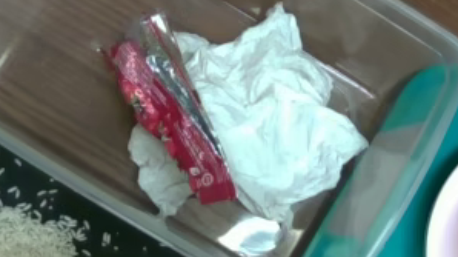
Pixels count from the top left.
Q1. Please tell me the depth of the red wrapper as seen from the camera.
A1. The red wrapper sits 0.324 meters from the camera.

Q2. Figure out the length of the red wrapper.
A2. Tip to tip, the red wrapper measures about 0.122 meters.

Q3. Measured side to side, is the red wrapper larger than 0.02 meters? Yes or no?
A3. yes

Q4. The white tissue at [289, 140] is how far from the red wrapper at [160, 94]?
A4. The estimated distance from the white tissue at [289, 140] to the red wrapper at [160, 94] is 0.095 meters.

